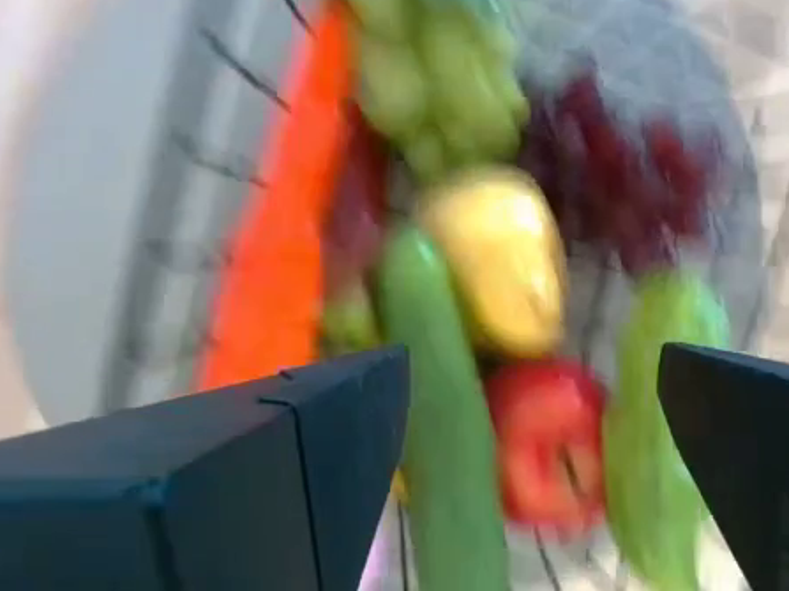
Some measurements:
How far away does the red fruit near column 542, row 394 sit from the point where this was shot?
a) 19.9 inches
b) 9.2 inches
b) 9.2 inches
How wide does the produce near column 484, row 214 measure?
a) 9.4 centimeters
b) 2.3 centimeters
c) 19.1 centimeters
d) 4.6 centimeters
d) 4.6 centimeters
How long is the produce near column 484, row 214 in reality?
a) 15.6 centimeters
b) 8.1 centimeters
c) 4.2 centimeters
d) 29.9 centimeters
b) 8.1 centimeters
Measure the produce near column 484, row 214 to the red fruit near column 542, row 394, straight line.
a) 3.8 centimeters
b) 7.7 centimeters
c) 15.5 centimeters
b) 7.7 centimeters
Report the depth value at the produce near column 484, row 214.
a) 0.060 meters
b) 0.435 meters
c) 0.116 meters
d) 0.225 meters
d) 0.225 meters
